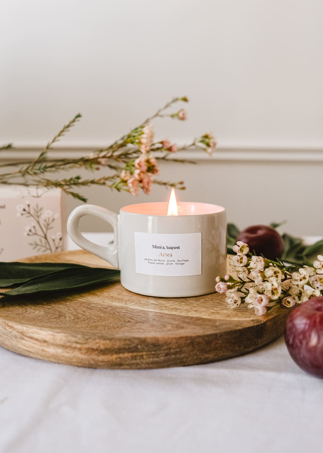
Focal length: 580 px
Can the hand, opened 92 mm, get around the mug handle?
yes
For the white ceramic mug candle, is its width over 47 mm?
yes
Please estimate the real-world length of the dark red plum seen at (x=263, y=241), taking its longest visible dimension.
roughly 50 mm
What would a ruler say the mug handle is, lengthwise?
roughly 65 mm
